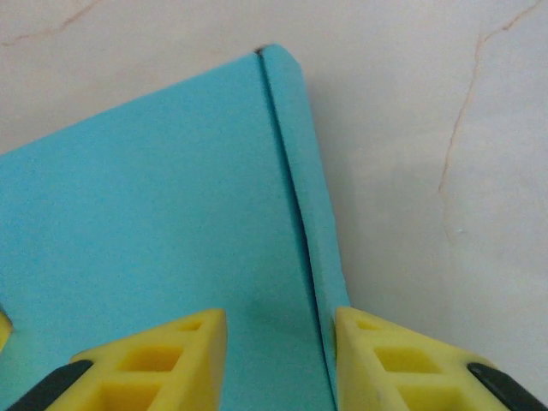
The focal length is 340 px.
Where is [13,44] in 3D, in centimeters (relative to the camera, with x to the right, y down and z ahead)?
(-14.8, -9.2, 19.1)

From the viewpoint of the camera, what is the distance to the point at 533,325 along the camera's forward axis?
0.336 ft

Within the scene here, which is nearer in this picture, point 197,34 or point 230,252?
point 230,252

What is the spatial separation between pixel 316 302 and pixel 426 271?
0.137 feet

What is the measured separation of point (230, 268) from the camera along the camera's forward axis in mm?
105

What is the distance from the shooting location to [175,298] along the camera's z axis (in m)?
0.115

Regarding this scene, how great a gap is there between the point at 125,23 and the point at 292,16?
0.280 ft

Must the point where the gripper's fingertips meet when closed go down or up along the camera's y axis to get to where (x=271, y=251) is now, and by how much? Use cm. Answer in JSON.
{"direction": "up", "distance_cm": 2.0}

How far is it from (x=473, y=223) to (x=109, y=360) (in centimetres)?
10.8

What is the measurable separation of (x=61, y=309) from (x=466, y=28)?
18.2 centimetres

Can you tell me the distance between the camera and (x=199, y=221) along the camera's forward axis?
107 millimetres

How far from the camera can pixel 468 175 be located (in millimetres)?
108

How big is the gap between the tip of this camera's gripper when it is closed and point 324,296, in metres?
0.016

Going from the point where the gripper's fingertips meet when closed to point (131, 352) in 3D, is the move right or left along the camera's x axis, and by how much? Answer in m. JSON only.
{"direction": "left", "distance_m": 0.030}

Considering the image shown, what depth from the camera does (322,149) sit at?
0.125m

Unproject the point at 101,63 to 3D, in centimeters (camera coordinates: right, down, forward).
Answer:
(-8.5, -7.1, 16.6)

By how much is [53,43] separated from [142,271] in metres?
0.144

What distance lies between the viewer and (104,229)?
0.123 m

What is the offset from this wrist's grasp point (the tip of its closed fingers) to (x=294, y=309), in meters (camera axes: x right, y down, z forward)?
(0.005, -0.003, 0.006)

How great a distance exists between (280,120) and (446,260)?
0.071 m

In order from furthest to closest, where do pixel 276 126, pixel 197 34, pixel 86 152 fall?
1. pixel 197 34
2. pixel 86 152
3. pixel 276 126

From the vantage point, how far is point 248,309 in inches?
4.12

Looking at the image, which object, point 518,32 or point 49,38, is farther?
point 49,38

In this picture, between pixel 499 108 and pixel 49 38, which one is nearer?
pixel 499 108

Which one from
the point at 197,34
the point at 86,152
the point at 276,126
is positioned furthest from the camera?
the point at 197,34

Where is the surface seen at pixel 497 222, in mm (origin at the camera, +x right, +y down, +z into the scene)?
(71, 5, 105)

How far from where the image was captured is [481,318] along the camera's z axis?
108 mm
